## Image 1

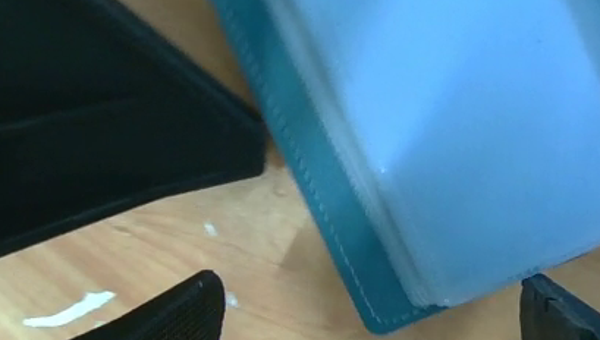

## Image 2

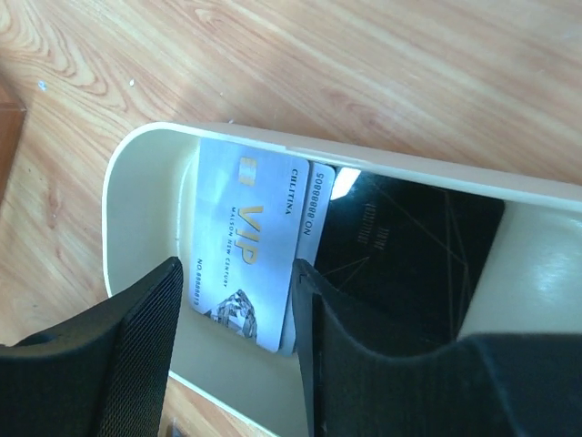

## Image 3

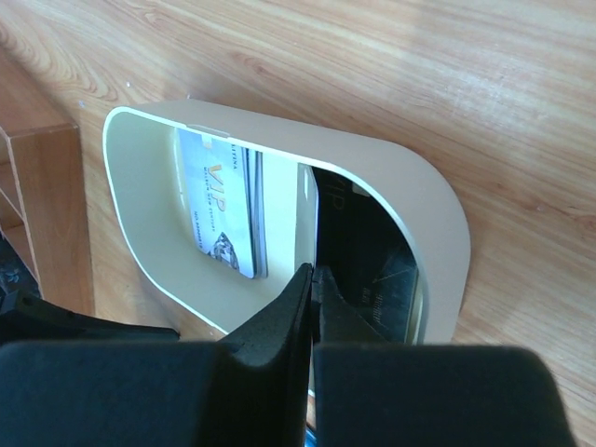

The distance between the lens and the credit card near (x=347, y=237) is 16.5 centimetres.
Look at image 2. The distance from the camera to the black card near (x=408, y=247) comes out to 13.9 centimetres.
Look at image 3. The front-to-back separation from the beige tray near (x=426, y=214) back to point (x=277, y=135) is 2.9 centimetres.
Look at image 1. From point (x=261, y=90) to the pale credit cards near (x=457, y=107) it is 5.1 centimetres.
